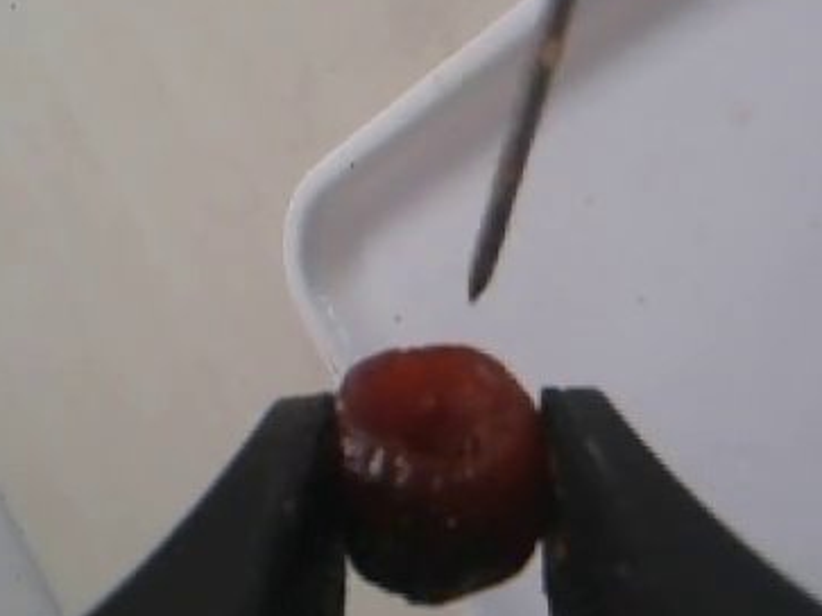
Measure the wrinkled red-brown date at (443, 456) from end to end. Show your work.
Physical size ≈ 2.4 cm
Edges: (437, 346), (451, 600)
Size in the image = √((451 − 437)² + (600 − 346)²) = 254 px
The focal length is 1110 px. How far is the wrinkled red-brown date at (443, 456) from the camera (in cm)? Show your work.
Distance from the camera = focal length × physical size / size in the image = 1110 × 2.4 / 254 = 10.5 cm
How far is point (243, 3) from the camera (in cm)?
28.8
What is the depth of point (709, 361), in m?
0.23
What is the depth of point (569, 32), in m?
0.22
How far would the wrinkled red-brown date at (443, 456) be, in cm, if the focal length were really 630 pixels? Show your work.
Distance from the camera = focal length × physical size / size in the image = 630 × 2.4 / 254 = 6.0 cm
